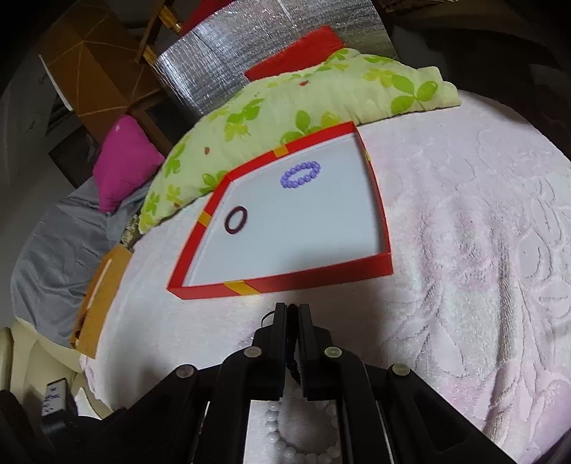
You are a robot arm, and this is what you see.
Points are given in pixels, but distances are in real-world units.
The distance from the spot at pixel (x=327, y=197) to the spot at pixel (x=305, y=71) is 21.4 in.
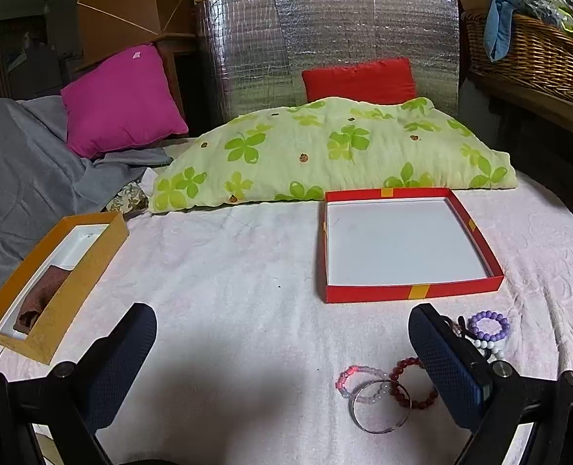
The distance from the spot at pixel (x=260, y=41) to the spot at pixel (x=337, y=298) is 39.8 in.
